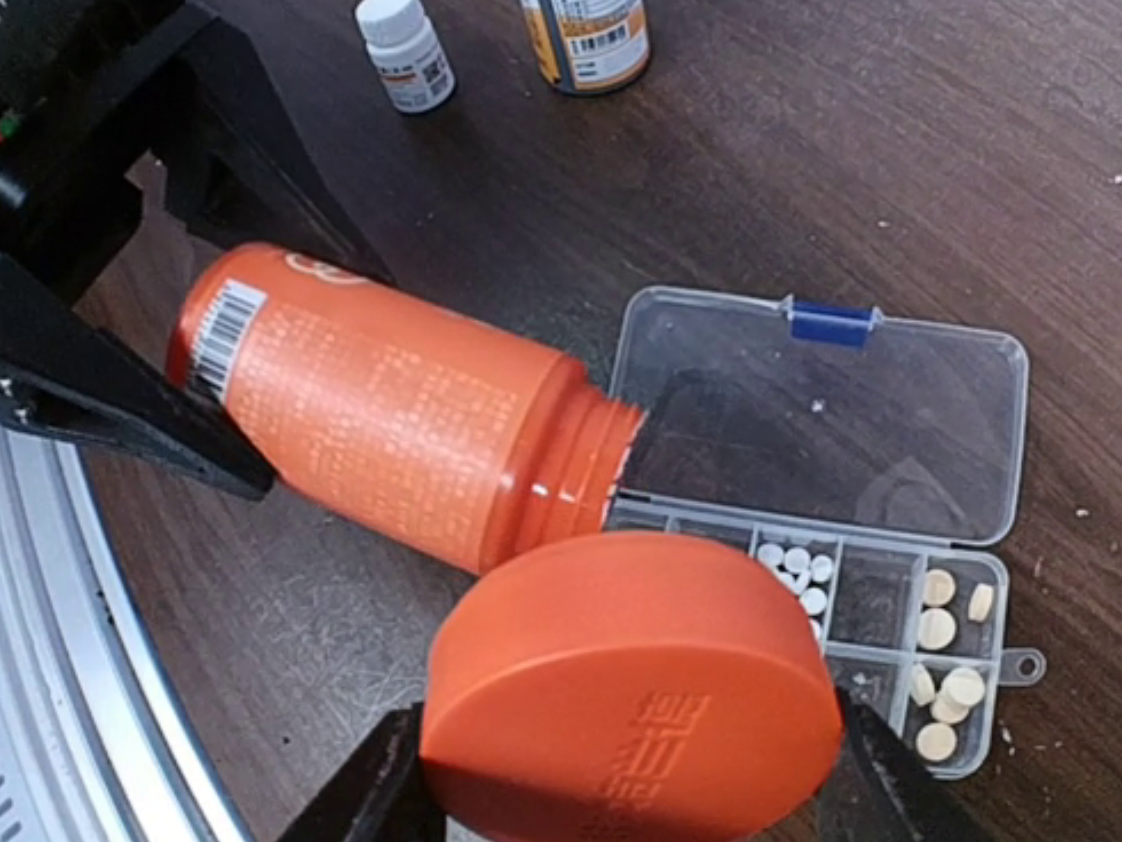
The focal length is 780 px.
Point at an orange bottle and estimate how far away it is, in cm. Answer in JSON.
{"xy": [456, 435], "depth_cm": 14.5}
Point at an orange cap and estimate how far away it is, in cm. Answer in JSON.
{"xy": [630, 705], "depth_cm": 7.4}
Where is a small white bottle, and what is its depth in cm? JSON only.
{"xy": [406, 51], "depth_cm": 33.1}
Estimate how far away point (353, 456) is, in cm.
14.7
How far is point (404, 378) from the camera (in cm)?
14.8
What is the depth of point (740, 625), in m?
0.076
